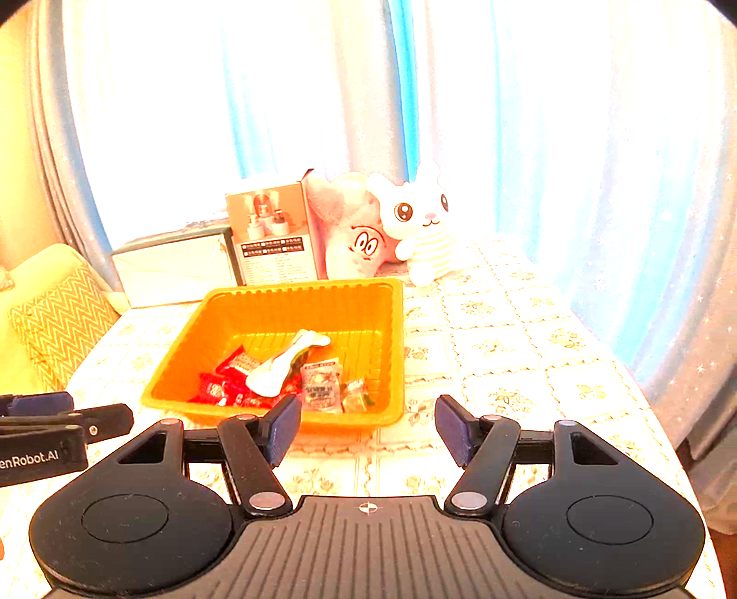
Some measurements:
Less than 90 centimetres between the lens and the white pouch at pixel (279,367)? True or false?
true
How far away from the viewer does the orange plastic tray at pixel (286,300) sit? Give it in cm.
44.9 centimetres
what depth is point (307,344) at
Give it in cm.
41.4 centimetres
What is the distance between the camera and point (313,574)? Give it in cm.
4.0 centimetres
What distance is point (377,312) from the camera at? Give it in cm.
44.1 centimetres
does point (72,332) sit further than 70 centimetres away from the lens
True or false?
true
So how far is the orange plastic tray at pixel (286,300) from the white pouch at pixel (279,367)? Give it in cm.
10.6 centimetres
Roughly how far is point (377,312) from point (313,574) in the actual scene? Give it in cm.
40.5 centimetres
